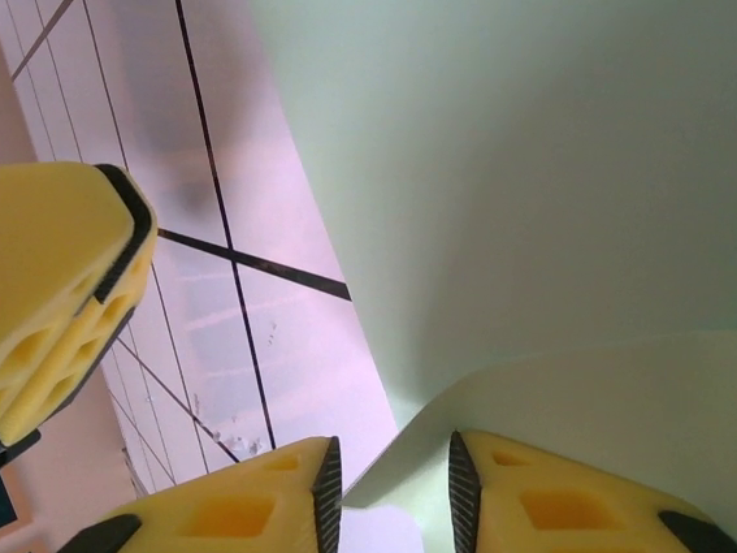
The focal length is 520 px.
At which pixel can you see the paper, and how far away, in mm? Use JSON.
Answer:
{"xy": [555, 148], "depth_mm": 64}

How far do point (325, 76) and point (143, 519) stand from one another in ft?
0.257

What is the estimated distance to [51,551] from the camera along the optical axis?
0.578 meters

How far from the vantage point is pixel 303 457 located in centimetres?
8.0

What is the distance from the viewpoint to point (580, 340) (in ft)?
0.228

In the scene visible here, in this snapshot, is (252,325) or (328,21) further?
(252,325)

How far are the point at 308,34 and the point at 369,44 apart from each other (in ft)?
0.061

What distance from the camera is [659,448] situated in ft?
0.212

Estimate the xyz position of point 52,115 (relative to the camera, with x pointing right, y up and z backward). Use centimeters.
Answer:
(-20.9, 10.7, -34.2)

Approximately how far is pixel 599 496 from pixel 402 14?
0.075 metres

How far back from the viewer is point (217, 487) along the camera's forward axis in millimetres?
72

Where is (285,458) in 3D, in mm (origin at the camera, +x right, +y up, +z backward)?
(-13, -28, -81)

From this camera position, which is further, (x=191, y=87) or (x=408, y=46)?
(x=191, y=87)

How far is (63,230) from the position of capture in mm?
85

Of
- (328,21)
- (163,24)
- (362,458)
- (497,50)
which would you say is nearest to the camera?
(497,50)

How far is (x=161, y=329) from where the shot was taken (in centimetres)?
26.7

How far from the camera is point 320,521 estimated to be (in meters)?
0.078
